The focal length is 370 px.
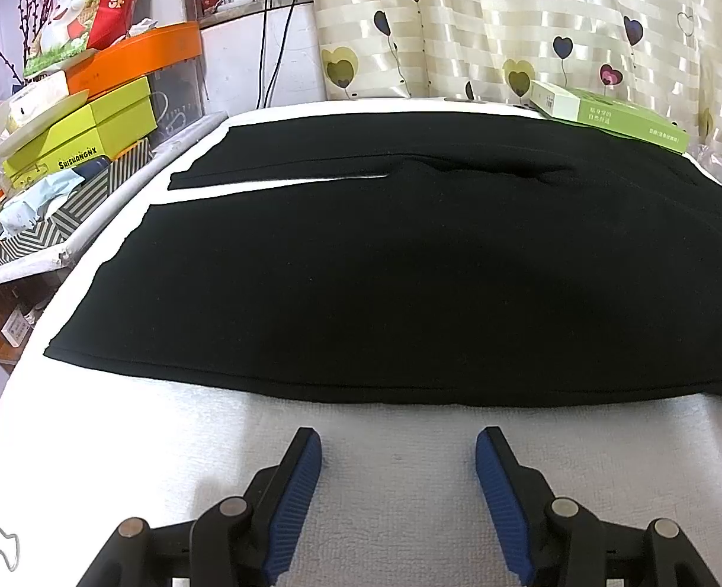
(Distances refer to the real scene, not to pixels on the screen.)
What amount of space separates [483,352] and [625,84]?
28.23 inches

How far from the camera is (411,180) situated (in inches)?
9.26

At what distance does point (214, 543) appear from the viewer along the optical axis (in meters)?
0.058

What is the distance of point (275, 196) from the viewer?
0.248m

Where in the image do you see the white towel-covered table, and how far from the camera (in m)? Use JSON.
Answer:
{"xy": [403, 528], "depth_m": 0.096}

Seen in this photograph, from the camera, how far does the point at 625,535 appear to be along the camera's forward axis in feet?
0.177

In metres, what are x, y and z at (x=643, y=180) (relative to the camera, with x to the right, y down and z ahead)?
(0.253, -0.115, 0.250)

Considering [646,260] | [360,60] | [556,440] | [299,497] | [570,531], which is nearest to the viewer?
[570,531]

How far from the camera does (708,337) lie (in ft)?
0.402

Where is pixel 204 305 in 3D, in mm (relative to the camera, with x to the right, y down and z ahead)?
(-80, 4, 174)

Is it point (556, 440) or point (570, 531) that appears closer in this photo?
point (570, 531)

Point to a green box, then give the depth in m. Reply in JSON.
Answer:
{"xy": [610, 116], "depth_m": 0.380}

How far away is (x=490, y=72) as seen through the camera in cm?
54.5

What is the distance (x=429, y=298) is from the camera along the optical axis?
0.160m

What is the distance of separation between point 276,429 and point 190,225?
6.82 inches

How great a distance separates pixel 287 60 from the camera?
23.33 inches

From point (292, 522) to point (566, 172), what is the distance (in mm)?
282

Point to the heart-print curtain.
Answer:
(580, 12)

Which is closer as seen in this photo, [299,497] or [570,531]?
[570,531]

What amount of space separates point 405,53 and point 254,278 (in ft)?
1.808
